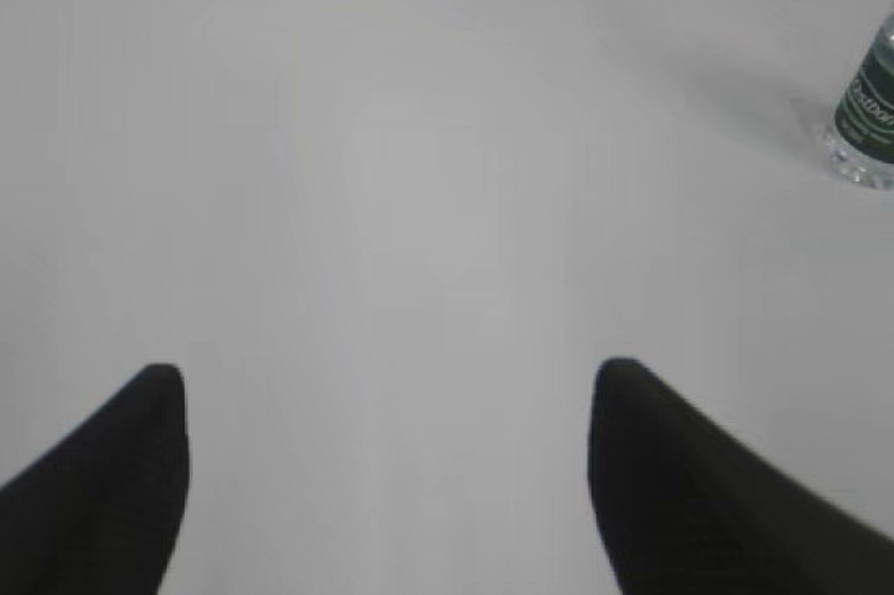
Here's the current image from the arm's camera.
Centering the tool tip on the bottle calls for a sideways translation of 276 mm right.
The bottle sits 467 mm from the camera.
